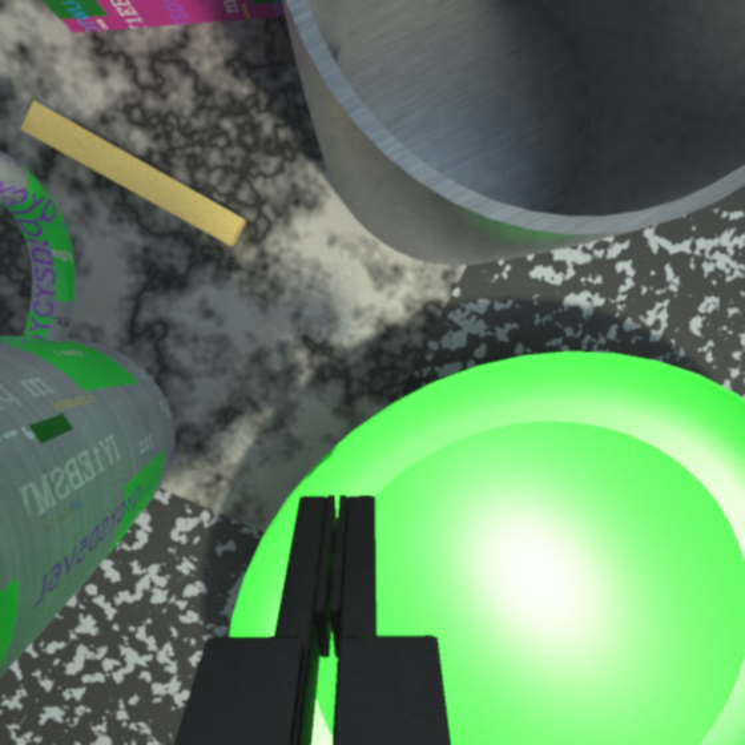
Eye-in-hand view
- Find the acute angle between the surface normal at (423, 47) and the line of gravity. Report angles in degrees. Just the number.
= 0
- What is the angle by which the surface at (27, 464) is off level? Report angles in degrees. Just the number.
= 89
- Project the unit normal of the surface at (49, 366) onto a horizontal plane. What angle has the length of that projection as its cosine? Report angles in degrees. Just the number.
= 3
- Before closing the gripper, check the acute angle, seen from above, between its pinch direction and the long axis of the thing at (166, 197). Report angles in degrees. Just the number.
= 30
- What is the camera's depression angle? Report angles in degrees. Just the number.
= 82
